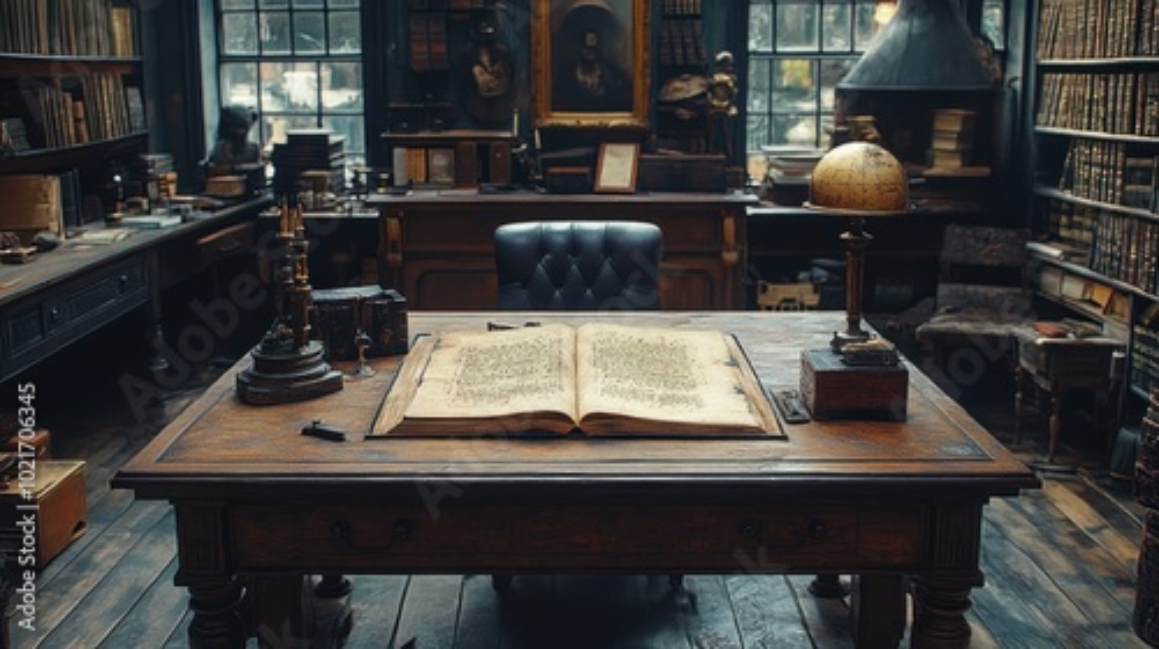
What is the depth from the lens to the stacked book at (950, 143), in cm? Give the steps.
Edge pixels: (953, 108), (953, 169)
Physical size across the view ~ 30.3 cm
Apparent size = 169 - 108 = 61 px
Focal length ~ 1250 px
Depth = focal length * physical size / apparent size = 1250 * 30.3 / 61 = 620.9 cm
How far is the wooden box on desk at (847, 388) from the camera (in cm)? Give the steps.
Edge pixels: (798, 384), (908, 385)
Physical size across the view ~ 21.3 cm
Apparent size = sqrt((908 - 798)**2 + (385 - 384)**2) = 110 px
Depth = focal length * physical size / apparent size = 1250 * 21.3 / 110 = 242.0 cm
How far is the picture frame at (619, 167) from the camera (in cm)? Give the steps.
Edge pixels: (616, 142), (616, 193)
Physical size across the view ~ 24.2 cm
Apparent size = 193 - 142 = 51 px
Depth = focal length * physical size / apparent size = 1250 * 24.2 / 51 = 593.1 cm
